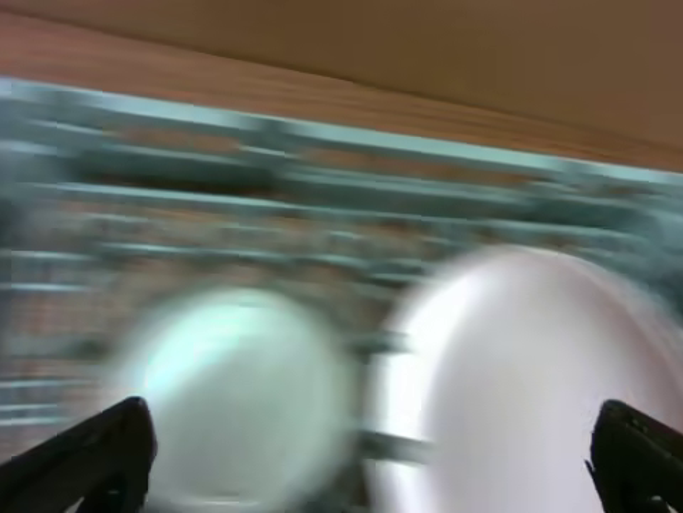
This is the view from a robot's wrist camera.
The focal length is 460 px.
the surface at (478, 137)–the surface at (616, 462) distance - 0.344 meters.
the surface at (508, 32) camera distance - 0.320 meters.
closer to viewer the surface at (29, 346) vs the surface at (616, 462) - The surface at (616, 462).
the surface at (332, 412) depth - 0.212 meters.
deeper object, the surface at (478, 137) vs the surface at (416, 245) - The surface at (478, 137).
camera depth of the surface at (571, 134) - 0.414 meters.
the surface at (29, 346) distance from the surface at (571, 134) - 0.441 meters.
